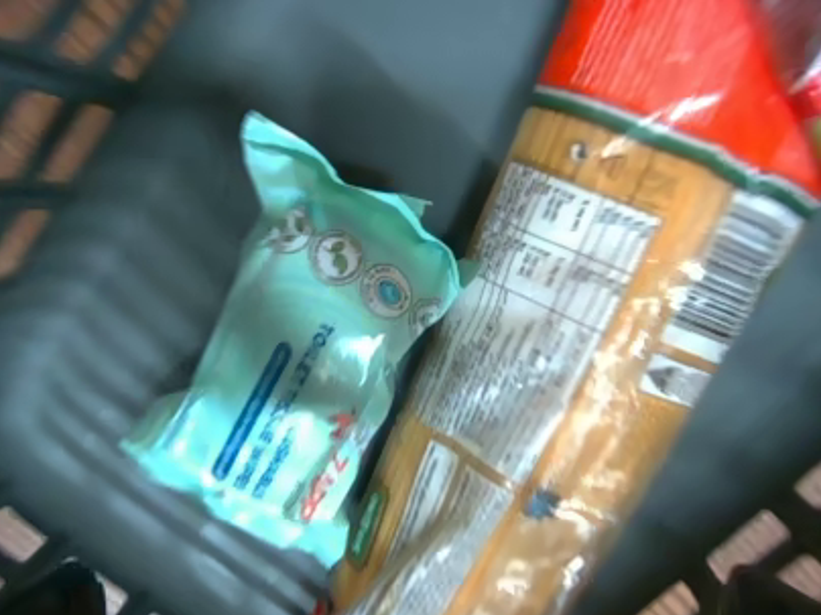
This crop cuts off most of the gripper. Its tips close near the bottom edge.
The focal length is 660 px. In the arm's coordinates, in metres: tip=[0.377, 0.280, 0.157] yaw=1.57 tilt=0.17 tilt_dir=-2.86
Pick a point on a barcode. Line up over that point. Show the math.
Barcode: pixel (738, 252)
Going straight down, the gripper lands at: (415, 367)
Offset right in the picture ~ 0.085 m
Offset up in the picture ~ 0.039 m
Picture right, in the arm's axes = (cos(yaw), sin(yaw)) = (cos(1.57), sin(1.57)) = (0.001, 1.000)
Picture up, in the arm's axes = (-sin(yaw), cos(yaw)) = (-1.000, 0.001)
Move = offset right * picture right + offset up * picture up = 0.085 * (0.001, 1.000) + 0.039 * (-1.000, 0.001) = (-0.039, 0.085) m
Goal = tip + move = (0.377, 0.280) + (-0.039, 0.085) = (0.338, 0.365) m
Distance to move = sqrt((-0.039)**2 + 0.085**2) = 0.094 m
Lined up before moving (within 0.02 m)? 0.094 >= 0.02, so no
